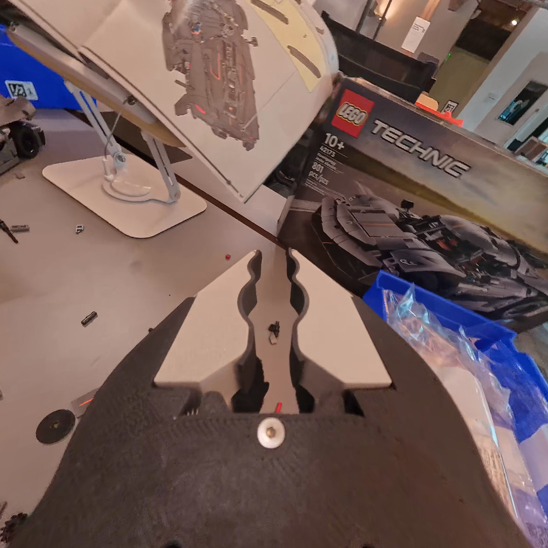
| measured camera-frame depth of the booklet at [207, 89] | 23.6 cm |
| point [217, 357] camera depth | 7.0 cm |
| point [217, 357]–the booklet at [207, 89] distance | 27.7 cm |
